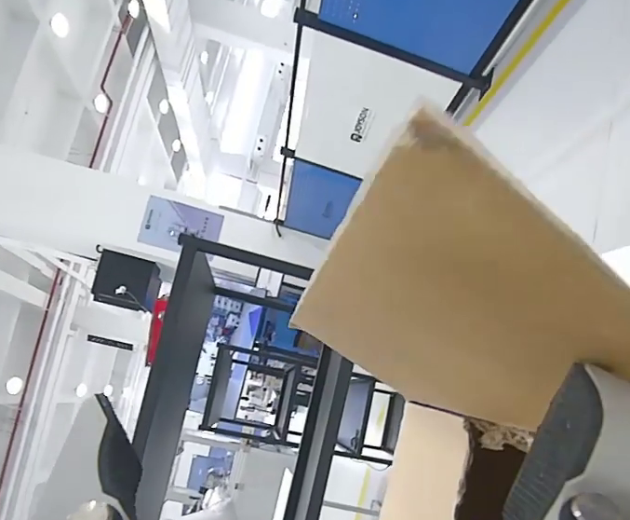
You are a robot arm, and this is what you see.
**please estimate depth for the surface at (168,345)
Report lengths in meters.**
0.82

**Is the separation between the surface at (326,448) and the camera under 0.31 m? Write 1 for yes and 0 for no.**
0

**Let me know the depth of the surface at (548,189). Report lengths in meters.**
1.78

**Distance of the surface at (580,215) from the lens, in meters?**
1.51

